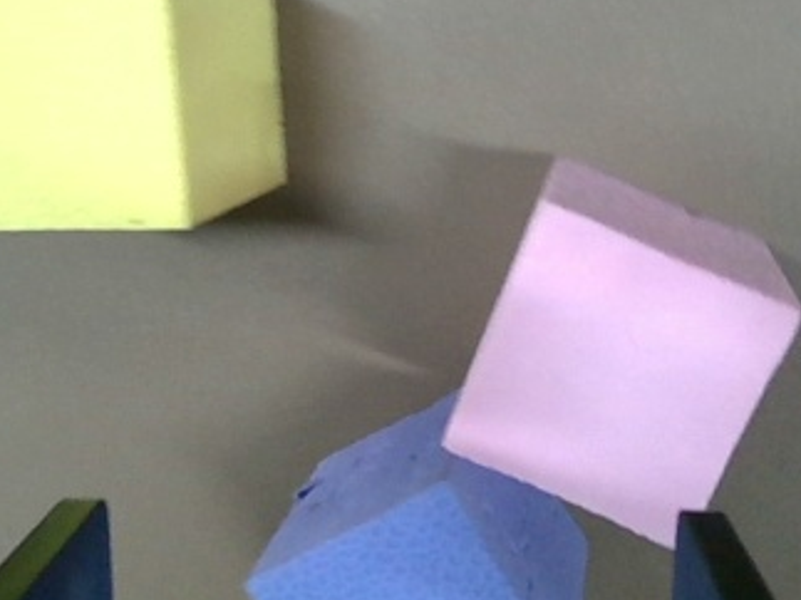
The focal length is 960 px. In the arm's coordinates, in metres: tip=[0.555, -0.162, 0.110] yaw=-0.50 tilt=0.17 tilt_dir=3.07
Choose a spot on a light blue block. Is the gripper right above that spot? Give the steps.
Light blue block: pixel (415, 581)
Spot straight below the gripper: (447, 429)
Error right in the image ≈ -0.008 m
Error up in the image ≈ -0.037 m
Image right, in the arm's axes = (cos(yaw), sin(yaw)) = (cos(-0.50), sin(-0.50)) = (0.878, -0.479)
Image up, in the arm's axes = (-sin(yaw), cos(yaw)) = (0.479, 0.878)
Move = error right · image right + error up · image up = -0.008 · (0.878, -0.479) + (-0.037) · (0.479, 0.878) = (-0.025, -0.029) m
Target = tip + move = (0.555, -0.162) + (-0.025, -0.029) = (0.530, -0.191) m
Length of the move = √((-0.025)² + (-0.029)²) = 0.038 m
Lined up (within 0.02 m)? 0.038 ≥ 0.02, so no
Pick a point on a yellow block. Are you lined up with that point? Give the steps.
Yellow block: pixel (107, 97)
Spot straight below the gripper: (447, 429)
Error right in the image ≈ -0.073 m
Error up in the image ≈ 0.076 m
Image right, in the arm's axes = (cos(yaw), sin(yaw)) = (cos(-0.50), sin(-0.50)) = (0.878, -0.479)
Image up, in the arm's axes = (-sin(yaw), cos(yaw)) = (0.479, 0.878)
Move = error right · image right + error up · image up = -0.073 · (0.878, -0.479) + 0.076 · (0.479, 0.878) = (-0.028, 0.102) m
Target = tip + move = (0.555, -0.162) + (-0.028, 0.102) = (0.527, -0.060) m
Length of the move = √((-0.028)² + 0.102²) = 0.106 m
Lined up (within 0.02 m)? 0.106 ≥ 0.02, so no
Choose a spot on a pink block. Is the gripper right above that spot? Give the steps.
Pink block: pixel (641, 328)
Spot straight below the gripper: (447, 429)
Error right in the image ≈ 0.043 m
Error up in the image ≈ 0.025 m
Image right, in the arm's axes = (cos(yaw), sin(yaw)) = (cos(-0.50), sin(-0.50)) = (0.878, -0.479)
Image up, in the arm's axes = (-sin(yaw), cos(yaw)) = (0.479, 0.878)
Move = error right · image right + error up · image up = 0.043 · (0.878, -0.479) + 0.025 · (0.479, 0.878) = (0.050, 0.001) m
Target = tip + move = (0.555, -0.162) + (0.050, 0.001) = (0.605, -0.161) m
Length of the move = √(0.050² + 0.001²) = 0.050 m
Lined up (within 0.02 m)? 0.050 ≥ 0.02, so no
